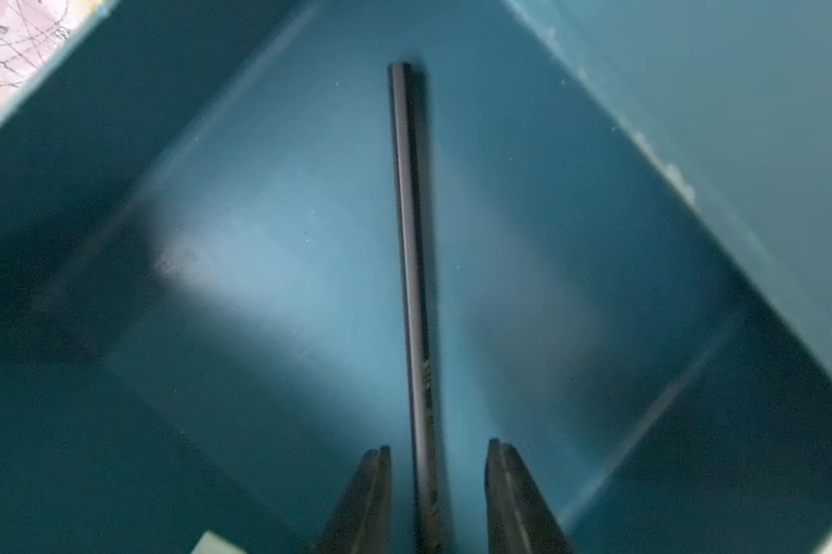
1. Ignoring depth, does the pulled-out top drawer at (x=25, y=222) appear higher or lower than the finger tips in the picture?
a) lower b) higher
b)
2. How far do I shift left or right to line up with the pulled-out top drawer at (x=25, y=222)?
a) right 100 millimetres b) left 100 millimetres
b)
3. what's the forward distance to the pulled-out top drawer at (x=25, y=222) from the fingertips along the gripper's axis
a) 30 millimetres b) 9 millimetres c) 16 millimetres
a)
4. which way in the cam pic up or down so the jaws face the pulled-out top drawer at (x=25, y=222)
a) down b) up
b)
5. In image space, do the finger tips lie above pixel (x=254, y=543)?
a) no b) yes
b)
